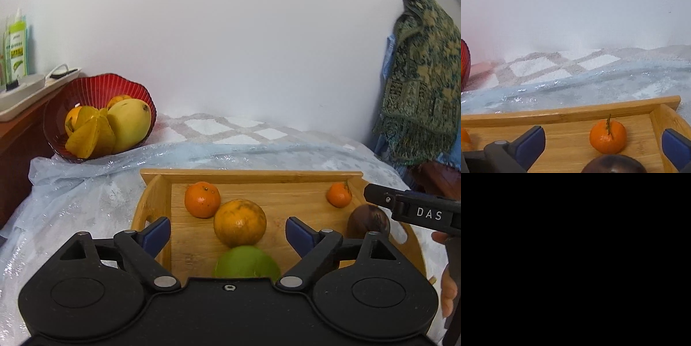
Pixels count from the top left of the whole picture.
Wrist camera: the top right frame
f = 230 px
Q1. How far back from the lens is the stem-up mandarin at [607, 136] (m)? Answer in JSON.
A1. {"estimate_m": 0.234}

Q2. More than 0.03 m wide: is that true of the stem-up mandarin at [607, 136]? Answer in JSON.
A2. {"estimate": true}

